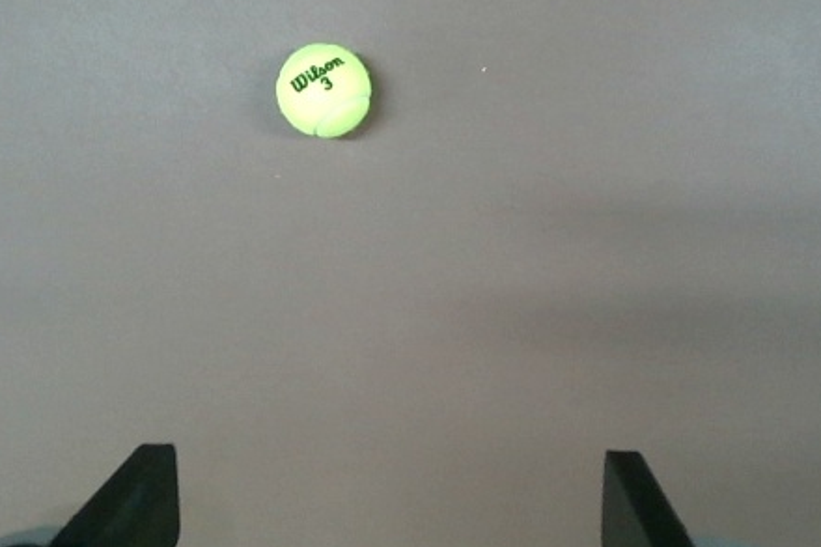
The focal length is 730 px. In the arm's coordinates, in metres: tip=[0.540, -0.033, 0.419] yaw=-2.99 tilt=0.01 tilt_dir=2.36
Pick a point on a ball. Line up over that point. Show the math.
Ball: at (325, 88)
Going straight down, the gripper lands at: (421, 243)
Gap right in the picture ≈ -0.064 m
Gap up in the picture ≈ 0.120 m
Picture right, in the arm's axes = (cos(yaw), sin(yaw)) = (cos(-2.99), sin(-2.99)) = (-0.989, -0.151)
Picture up, in the arm's axes = (-sin(yaw), cos(yaw)) = (0.151, -0.989)
Move = gap right × picture right + gap up × picture up = -0.064 × (-0.989, -0.151) + 0.120 × (0.151, -0.989) = (0.081, -0.109) m
New position = tip + move = (0.540, -0.033) + (0.081, -0.109) = (0.621, -0.142) m
Distance to move = √(0.081² + (-0.109)²) = 0.136 m
Lined up already (within 0.02 m)? 0.136 ≥ 0.02, so no
